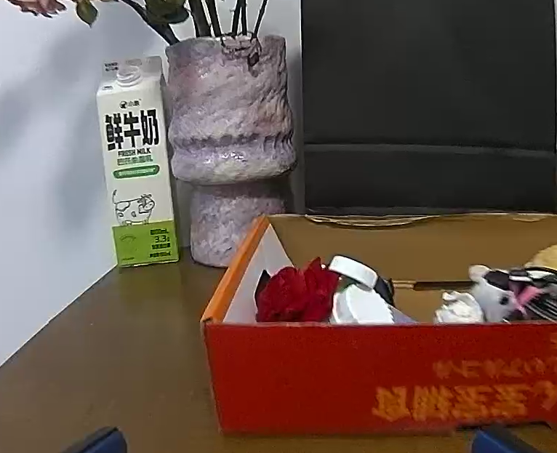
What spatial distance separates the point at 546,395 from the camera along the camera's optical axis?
10.10 inches

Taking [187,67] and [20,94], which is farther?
[20,94]

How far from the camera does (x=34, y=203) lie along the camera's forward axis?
722mm

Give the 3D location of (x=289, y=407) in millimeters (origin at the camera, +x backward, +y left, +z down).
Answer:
(-277, -5, 95)

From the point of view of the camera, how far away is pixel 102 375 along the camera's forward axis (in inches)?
14.45

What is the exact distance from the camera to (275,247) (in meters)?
0.464

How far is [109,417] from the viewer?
0.313 metres

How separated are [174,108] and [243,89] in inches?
3.11

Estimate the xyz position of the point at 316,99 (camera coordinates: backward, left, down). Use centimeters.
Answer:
(-51.7, -3.6, -12.4)

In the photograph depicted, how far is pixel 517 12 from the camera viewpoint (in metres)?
0.456

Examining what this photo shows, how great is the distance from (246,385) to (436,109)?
0.345 metres

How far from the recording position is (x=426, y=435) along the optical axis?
0.274 metres

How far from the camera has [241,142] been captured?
52.5 cm

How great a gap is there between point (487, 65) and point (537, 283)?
25.7 centimetres

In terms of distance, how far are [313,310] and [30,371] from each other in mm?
229

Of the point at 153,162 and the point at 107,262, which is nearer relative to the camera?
the point at 153,162

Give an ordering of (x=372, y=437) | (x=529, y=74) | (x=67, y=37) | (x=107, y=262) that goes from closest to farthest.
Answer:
(x=372, y=437)
(x=529, y=74)
(x=67, y=37)
(x=107, y=262)

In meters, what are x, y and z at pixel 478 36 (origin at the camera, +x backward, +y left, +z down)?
(-0.476, -0.188, -0.187)

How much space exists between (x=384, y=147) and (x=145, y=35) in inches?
13.25

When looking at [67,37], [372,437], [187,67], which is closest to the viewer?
[372,437]

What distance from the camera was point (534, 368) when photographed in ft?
0.826

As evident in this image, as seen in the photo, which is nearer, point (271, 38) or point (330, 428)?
point (330, 428)

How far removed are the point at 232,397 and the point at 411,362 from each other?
0.097 meters
